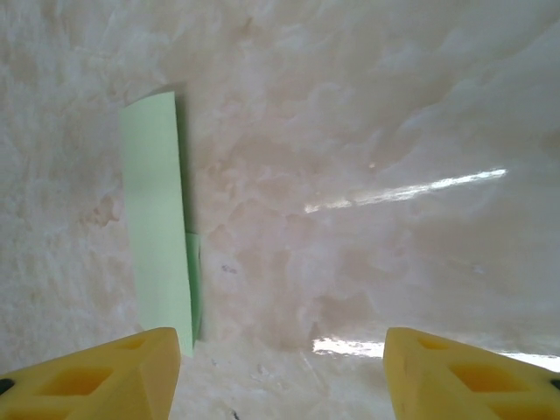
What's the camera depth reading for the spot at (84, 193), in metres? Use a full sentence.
The distance from the camera to the spot at (84, 193) is 0.34 metres.
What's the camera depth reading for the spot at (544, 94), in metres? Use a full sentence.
The distance from the camera to the spot at (544, 94) is 0.13 metres.
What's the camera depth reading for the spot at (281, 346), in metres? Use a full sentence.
The distance from the camera to the spot at (281, 346) is 0.21 metres.
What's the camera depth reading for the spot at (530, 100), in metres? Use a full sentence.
The distance from the camera to the spot at (530, 100) is 0.13 metres.
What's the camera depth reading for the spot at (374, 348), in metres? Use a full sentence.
The distance from the camera to the spot at (374, 348) is 0.18 metres.
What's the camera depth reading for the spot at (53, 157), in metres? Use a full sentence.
The distance from the camera to the spot at (53, 157) is 0.37 metres.
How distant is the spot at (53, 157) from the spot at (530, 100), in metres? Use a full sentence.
The spot at (53, 157) lies at a distance from the spot at (530, 100) of about 0.42 metres.
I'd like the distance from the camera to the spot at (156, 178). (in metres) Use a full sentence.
Measured from the camera, the spot at (156, 178) is 0.27 metres away.
